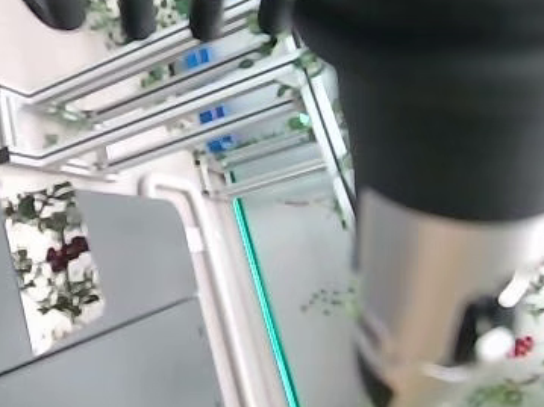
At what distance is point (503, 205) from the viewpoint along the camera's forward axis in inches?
2.75

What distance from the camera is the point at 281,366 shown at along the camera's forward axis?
2.116m

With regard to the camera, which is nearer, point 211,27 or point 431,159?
point 431,159

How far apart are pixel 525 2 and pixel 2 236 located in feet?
1.160

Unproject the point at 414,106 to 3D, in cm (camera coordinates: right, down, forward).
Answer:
(1.8, -1.2, 6.4)

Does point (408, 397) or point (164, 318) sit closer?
point (408, 397)

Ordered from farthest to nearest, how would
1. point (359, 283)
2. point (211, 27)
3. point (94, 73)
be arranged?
point (94, 73)
point (211, 27)
point (359, 283)

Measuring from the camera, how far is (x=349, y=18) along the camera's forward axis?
0.064 meters

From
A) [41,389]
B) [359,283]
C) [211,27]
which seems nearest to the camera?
[359,283]

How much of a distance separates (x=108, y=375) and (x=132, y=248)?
5.93 inches

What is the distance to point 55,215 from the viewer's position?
0.394 m

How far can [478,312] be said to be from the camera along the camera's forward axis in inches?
3.23

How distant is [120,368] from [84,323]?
0.063m

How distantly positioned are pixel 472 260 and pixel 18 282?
33.4 centimetres

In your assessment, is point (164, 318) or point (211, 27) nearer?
point (211, 27)

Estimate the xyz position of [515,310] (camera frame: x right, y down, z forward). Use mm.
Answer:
(39, 17, 85)

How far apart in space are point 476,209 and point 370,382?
0.047 m

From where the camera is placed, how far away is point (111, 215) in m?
0.493

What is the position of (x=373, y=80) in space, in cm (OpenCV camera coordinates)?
(1.3, -1.6, 6.5)

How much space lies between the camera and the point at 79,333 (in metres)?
0.382

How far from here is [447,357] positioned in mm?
88

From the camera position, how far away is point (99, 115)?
4.568 ft

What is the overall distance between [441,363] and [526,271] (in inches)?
0.86
